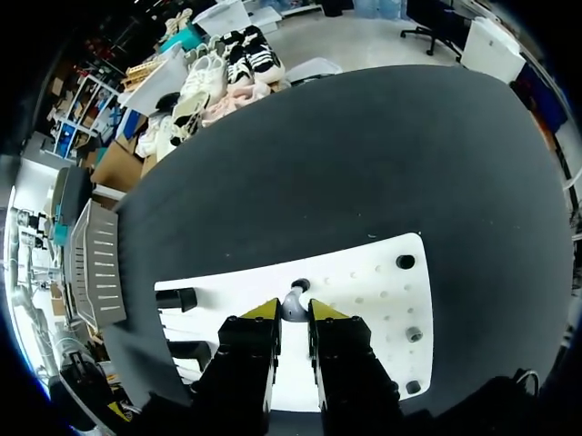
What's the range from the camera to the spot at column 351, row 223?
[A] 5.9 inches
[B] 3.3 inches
[A] 5.9 inches
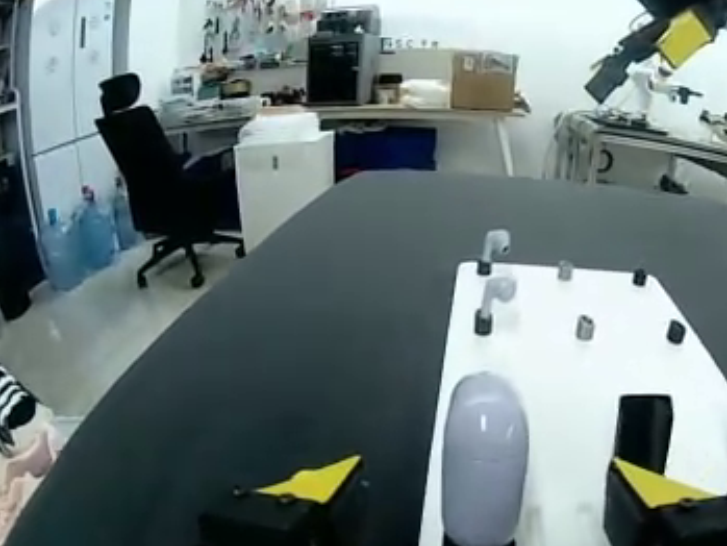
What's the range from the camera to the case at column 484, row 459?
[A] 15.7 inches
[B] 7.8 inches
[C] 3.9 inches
[C] 3.9 inches
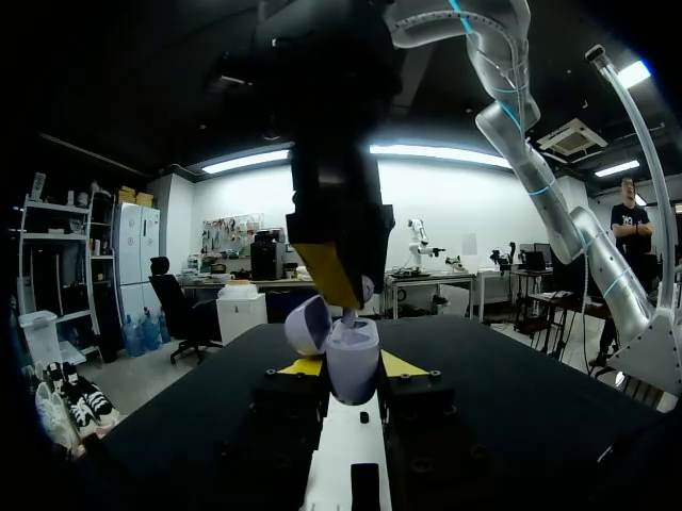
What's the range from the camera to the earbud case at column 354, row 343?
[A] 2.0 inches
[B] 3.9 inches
[B] 3.9 inches
